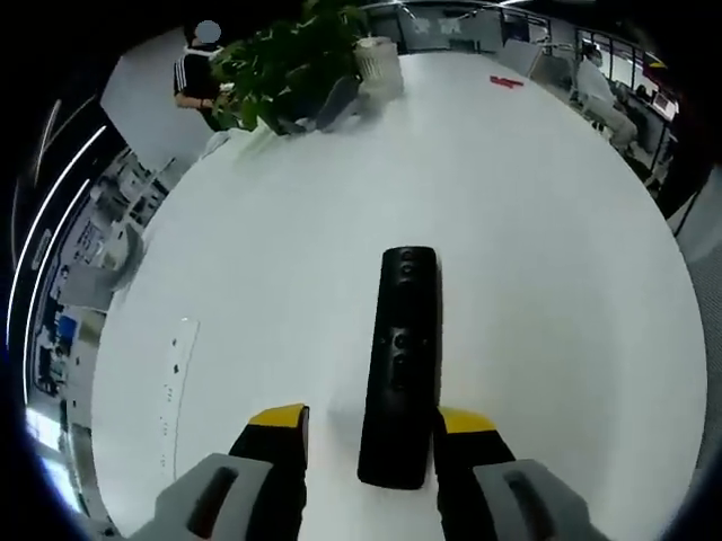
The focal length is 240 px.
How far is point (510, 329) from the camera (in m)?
0.136
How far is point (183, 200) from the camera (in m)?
0.427
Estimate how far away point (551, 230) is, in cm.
15.9
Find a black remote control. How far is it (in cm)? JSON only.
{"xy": [402, 371], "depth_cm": 12.5}
